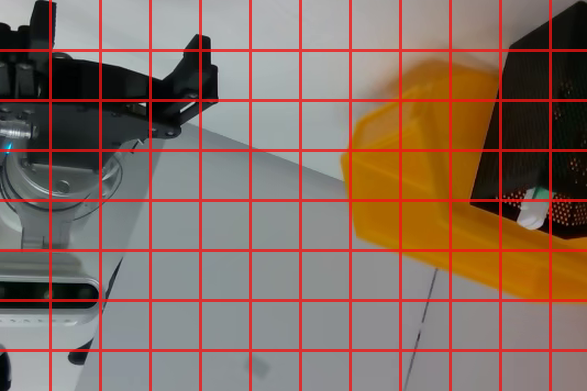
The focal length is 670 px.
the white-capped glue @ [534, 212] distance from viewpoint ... 35.0 cm.
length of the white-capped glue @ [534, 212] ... 2.3 cm.
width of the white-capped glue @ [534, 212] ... 1.4 cm.
